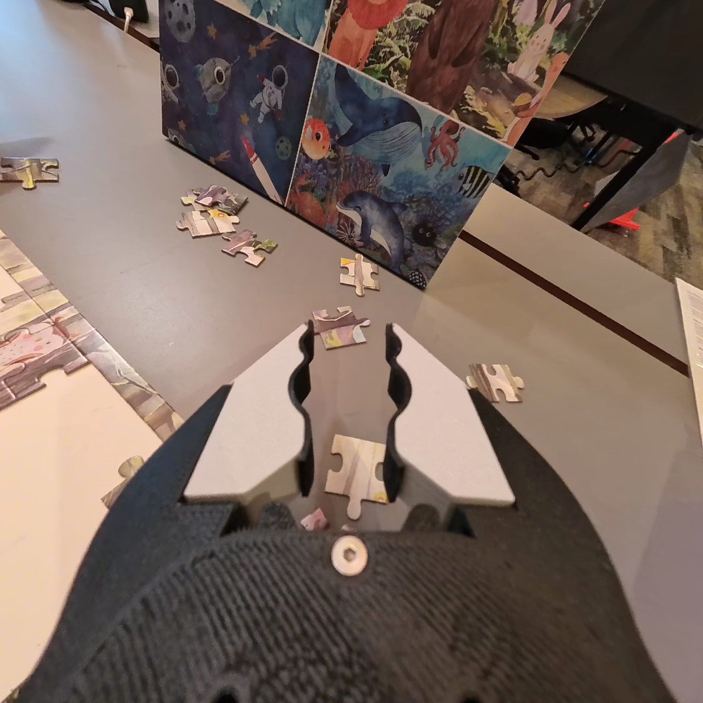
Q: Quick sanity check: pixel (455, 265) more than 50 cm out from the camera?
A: no
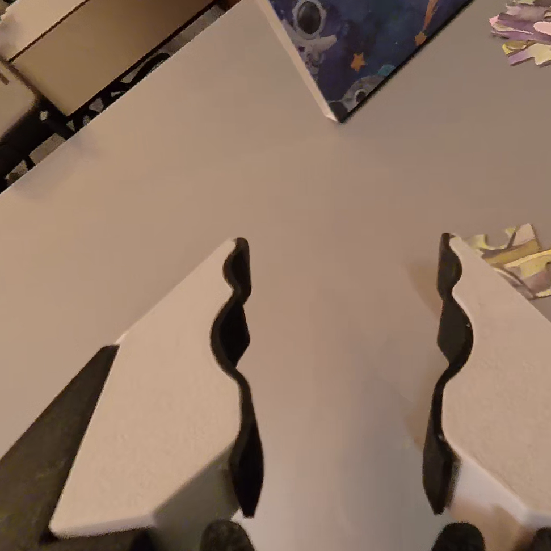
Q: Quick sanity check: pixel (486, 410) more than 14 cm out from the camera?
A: no
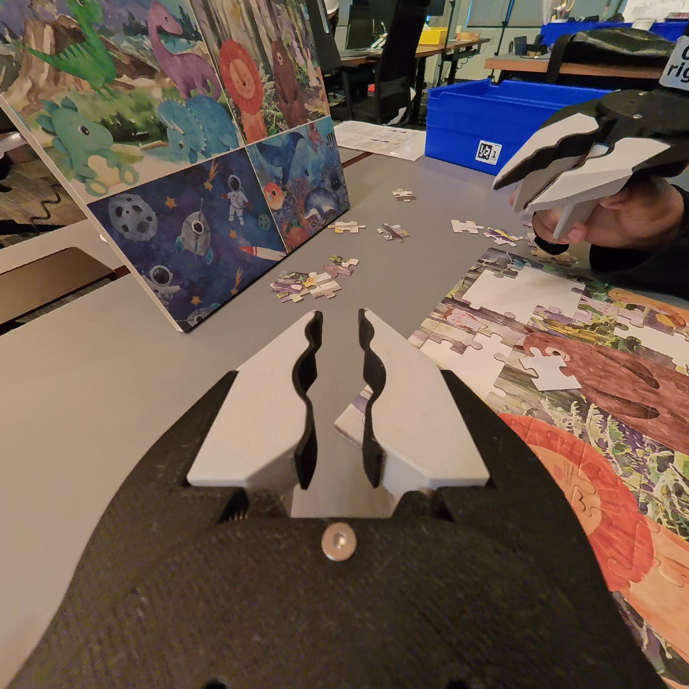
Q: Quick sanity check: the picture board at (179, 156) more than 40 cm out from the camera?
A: no
